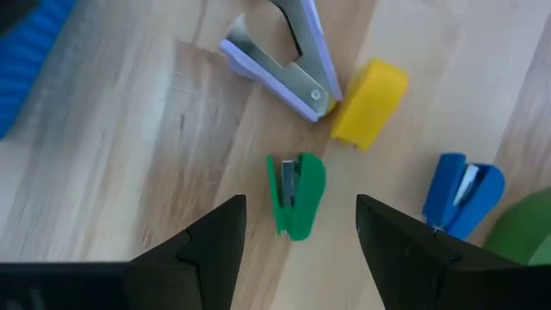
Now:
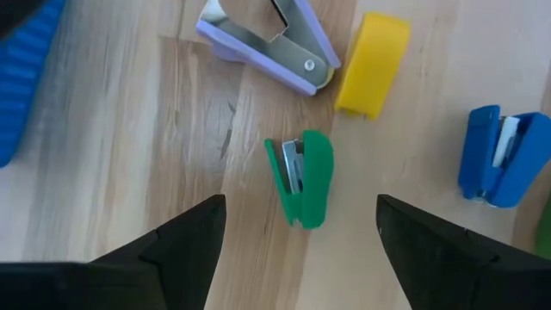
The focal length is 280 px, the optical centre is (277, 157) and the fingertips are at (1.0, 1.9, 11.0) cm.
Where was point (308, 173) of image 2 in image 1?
[301, 192]
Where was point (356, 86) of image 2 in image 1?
[354, 121]
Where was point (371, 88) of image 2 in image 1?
[366, 125]
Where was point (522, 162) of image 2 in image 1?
[475, 204]
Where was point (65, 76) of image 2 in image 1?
[72, 61]
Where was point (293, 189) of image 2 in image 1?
[285, 204]
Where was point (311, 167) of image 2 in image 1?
[304, 187]
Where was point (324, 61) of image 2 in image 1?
[328, 93]
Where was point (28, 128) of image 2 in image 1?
[25, 109]
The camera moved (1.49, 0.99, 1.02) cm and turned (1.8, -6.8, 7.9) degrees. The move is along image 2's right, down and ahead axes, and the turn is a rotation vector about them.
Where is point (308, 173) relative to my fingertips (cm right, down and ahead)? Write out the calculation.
Same point in image 1: (301, 192)
Lens distortion: small
Corrected for the turn = (301, 192) rotated by (-1.8, 6.8, -7.9) degrees = (340, 196)
Disparity in x = 340 - 308 = 32 px
Pixels from centre = 340 - 277 = 63 px
Depth = (focal length * move right - pixels from centre * move ahead) / disparity = (280 * 1.49 - 63 * 1.02) / 32 = (417.2 - 64.26) / 32 = 352.94 / 32 = 11.0 cm
Right of the camera = (x - centre x) * depth / focal length = (308 - 277) * 11.0 / 280 = 1.2 cm
Down from the camera = (y - centre y) * depth / focal length = (173 - 157) * 11.0 / 280 = 0.6 cm
From the fingertips = (right, down, depth) - fingertips = (1.2, 0.6, 11.0) - (1.0, 1.9, 11.0) = (0.2, -1.3, 0.0) cm
Would closing now pinch that exact spot? maybe
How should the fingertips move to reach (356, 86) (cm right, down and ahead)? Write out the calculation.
Same point in image 1: (354, 121)
Lens distortion: small
Corrected for the turn = (354, 121) rotated by (-1.8, 6.8, -7.9) degrees = (385, 116)
Disparity in y = 116 - 86 = 30 px
Pixels from centre = 116 - 157 = -41 px
Depth = (focal length * move down - pixels from centre * move ahead) / disparity = (280 * 0.99 - (-41) * 1.02) / 30 = (277.2 - (-41.82)) / 30 = 319.02 / 30 = 10.6 cm
Right of the camera = (x - centre x) * depth / focal length = (356 - 277) * 10.6 / 280 = 3.0 cm
Down from the camera = (y - centre y) * depth / focal length = (86 - 157) * 10.6 / 280 = -2.7 cm
From the fingertips = (right, down, depth) - fingertips = (3.0, -2.7, 10.6) - (1.0, 1.9, 11.0) = (2.0, -4.6, -0.4) cm
Would closing now pinch that exact spot? no
